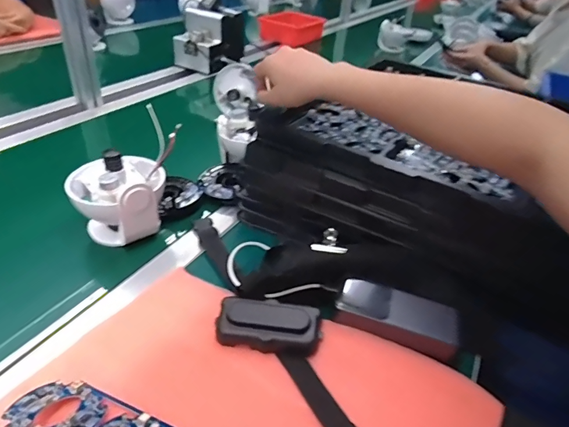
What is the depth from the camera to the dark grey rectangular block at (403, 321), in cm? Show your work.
Edge pixels: (339, 297), (458, 343)
Physical span across the line of sight ~ 13.7 cm
Span in pixels = sqrt((458 - 339)**2 + (343 - 297)**2) = 128 px
Focal length ~ 400 px
Distance = focal length * physical span / span in pixels = 400 * 13.7 / 128 = 42.8 cm
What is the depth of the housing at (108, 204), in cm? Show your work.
Edge pixels: (63, 186), (165, 186)
Physical span across the line of sight ~ 13.5 cm
Span in pixels = 165 - 63 = 102 px
Distance = focal length * physical span / span in pixels = 400 * 13.5 / 102 = 52.9 cm
